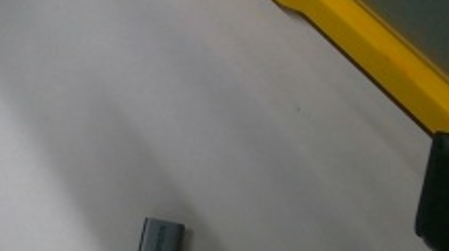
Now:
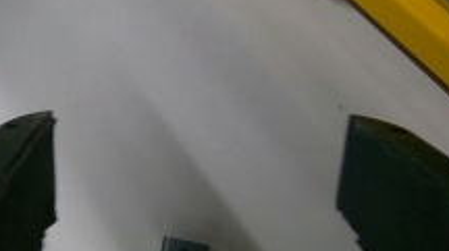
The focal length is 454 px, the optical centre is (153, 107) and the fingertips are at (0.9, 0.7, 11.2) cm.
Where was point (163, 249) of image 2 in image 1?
[144, 228]
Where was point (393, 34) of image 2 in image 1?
[342, 46]
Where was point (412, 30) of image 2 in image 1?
[356, 42]
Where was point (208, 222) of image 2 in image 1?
[182, 207]
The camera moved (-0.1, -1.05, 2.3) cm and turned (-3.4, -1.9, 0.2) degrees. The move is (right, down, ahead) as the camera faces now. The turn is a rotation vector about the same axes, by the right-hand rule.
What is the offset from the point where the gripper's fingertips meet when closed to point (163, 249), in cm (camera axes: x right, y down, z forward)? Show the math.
In image 1: (144, 228)
Lens distortion: small
Corrected for the turn = (144, 228) rotated by (3.4, 1.9, -0.2) degrees = (159, 200)
Disparity in y = 200 - 249 = -49 px
Pixels from centre = 200 - 107 = 93 px
Depth = (focal length × move down - pixels from centre × move ahead) / disparity = (454 × (-1.05) - 93 × 2.3) / (-49) = (-476.7 - 213.9) / (-49) = -690.6 / (-49) = 14.1 cm
Right of the camera = (x - centre x) × depth / focal length = (163 - 153) × 14.1 / 454 = 0.3 cm
Down from the camera = (y - centre y) × depth / focal length = (249 - 107) × 14.1 / 454 = 4.4 cm
Offset = (right, down, depth) - fingertips = (0.3, 4.4, 14.1) - (0.9, 0.7, 11.2) = (-0.6, 3.7, 2.9) cm
Would closing now pinch that exact spot? no
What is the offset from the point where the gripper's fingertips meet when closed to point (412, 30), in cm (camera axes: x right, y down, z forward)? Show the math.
In image 1: (356, 42)
Lens distortion: small
Corrected for the turn = (356, 42) rotated by (3.4, 1.9, -0.2) degrees = (376, 12)
Disparity in x = 376 - 412 = -36 px
Pixels from centre = 376 - 153 = 223 px
Depth = (focal length × move right - pixels from centre × move ahead) / disparity = (454 × (-0.1) - 223 × 2.3) / (-36) = (-45.4 - 512.9) / (-36) = -558.3 / (-36) = 15.5 cm
Right of the camera ≈ 9.0 cm
Down from the camera ≈ -2.7 cm
Offset = (right, down, depth) - fingertips = (9.0, -2.7, 15.5) - (0.9, 0.7, 11.2) = (8.1, -3.4, 4.3) cm
Would closing now pinch that exact spot? no
